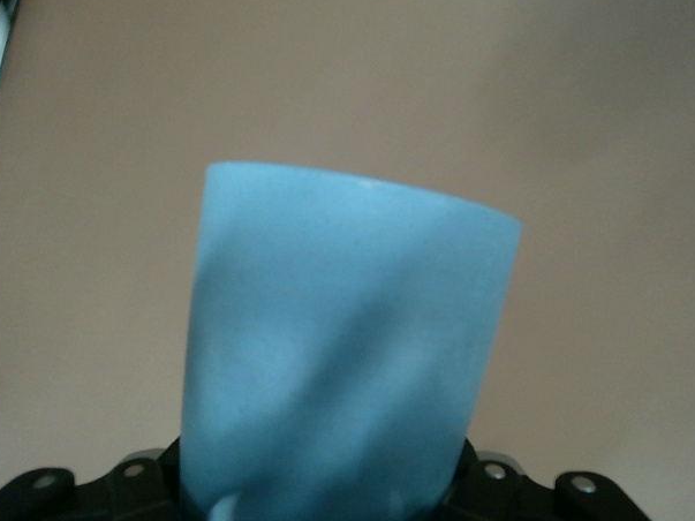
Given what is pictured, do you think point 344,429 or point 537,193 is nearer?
point 344,429

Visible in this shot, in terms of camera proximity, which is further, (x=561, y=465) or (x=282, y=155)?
(x=561, y=465)

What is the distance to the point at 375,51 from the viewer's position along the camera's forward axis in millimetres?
347

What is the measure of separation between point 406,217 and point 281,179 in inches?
1.00

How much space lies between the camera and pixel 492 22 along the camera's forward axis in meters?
0.319

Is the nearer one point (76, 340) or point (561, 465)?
point (561, 465)

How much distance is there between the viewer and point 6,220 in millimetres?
511

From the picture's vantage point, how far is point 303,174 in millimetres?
87

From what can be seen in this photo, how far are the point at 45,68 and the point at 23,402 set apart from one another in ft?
1.551

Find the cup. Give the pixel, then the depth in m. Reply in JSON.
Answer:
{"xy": [341, 345], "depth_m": 0.092}

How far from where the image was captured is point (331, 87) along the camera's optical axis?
14.36 inches

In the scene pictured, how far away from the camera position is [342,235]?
0.288ft

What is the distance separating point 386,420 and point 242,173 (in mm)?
61

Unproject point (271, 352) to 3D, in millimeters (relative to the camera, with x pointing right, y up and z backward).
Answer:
(-16, -19, -93)

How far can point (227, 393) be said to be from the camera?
0.098 meters

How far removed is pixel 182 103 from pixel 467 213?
377 mm

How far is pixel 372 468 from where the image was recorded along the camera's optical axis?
0.319 ft

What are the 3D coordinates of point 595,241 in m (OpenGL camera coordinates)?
(0.201, 0.016, -0.358)
